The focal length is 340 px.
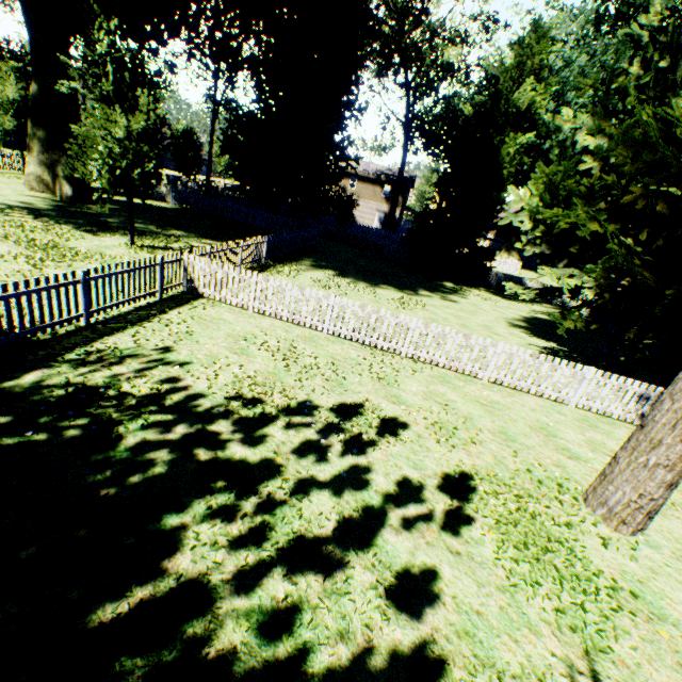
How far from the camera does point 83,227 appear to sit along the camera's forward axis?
16.5m

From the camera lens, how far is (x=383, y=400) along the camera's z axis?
7.95 m

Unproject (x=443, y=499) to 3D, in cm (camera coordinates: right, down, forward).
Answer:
(169, 260, 561)

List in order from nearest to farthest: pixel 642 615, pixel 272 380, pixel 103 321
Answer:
1. pixel 642 615
2. pixel 272 380
3. pixel 103 321

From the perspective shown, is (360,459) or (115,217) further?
(115,217)

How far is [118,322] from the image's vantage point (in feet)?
27.7

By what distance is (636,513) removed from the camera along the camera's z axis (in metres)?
5.61

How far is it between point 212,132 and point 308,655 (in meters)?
40.7

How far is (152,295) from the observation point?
10344 millimetres

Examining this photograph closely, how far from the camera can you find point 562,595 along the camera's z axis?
454 centimetres

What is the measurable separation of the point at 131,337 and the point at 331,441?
5396mm

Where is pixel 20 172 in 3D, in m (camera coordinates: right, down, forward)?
(-23.56, -12.43, 25.09)

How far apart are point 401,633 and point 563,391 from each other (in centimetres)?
846

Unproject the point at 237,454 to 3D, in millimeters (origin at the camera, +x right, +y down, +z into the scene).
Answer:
(-1671, 1825, 5484)

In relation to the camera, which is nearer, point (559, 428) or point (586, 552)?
point (586, 552)

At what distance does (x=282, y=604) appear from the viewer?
3.71m

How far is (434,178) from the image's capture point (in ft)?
226

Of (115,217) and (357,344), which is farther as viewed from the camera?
(115,217)

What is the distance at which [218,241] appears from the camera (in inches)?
815

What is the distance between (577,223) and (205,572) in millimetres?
13700

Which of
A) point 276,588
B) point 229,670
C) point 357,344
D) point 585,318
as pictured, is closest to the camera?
point 229,670

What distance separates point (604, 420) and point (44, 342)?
13.9 meters

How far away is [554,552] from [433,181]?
74.2m
